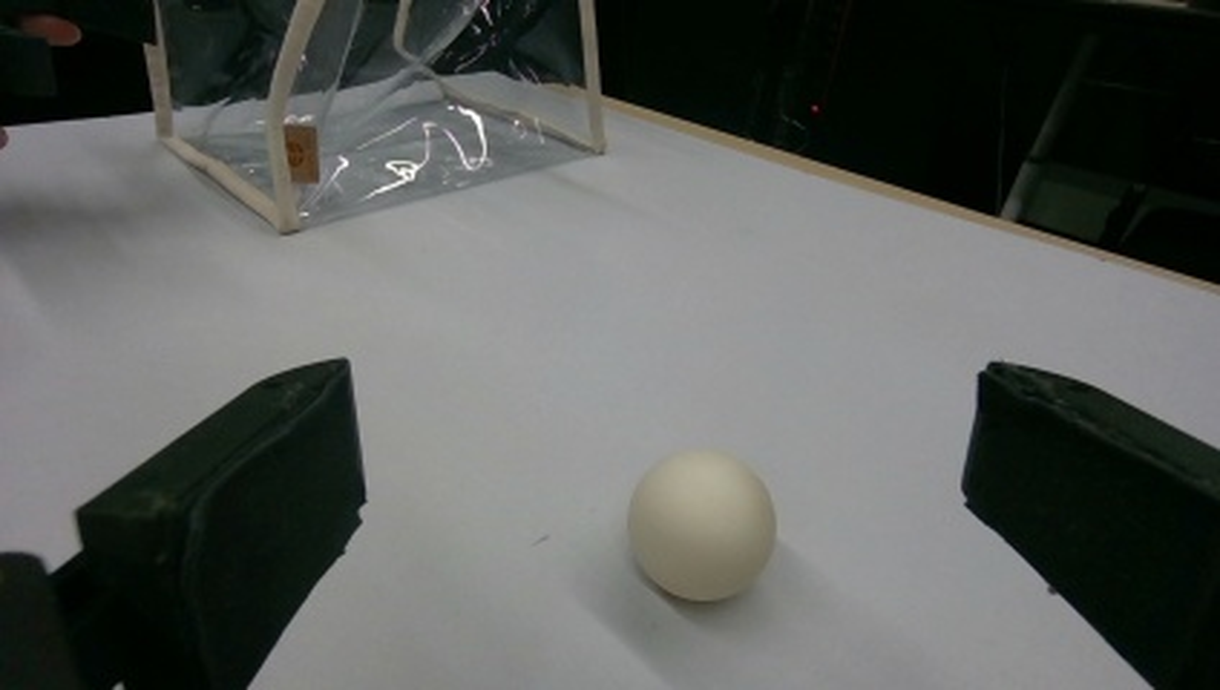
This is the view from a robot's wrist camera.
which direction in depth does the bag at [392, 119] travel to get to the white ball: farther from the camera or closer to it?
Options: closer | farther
closer
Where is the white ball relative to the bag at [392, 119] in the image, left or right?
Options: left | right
right
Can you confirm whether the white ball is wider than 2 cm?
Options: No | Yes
Yes
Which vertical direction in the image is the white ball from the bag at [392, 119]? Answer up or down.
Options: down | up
down
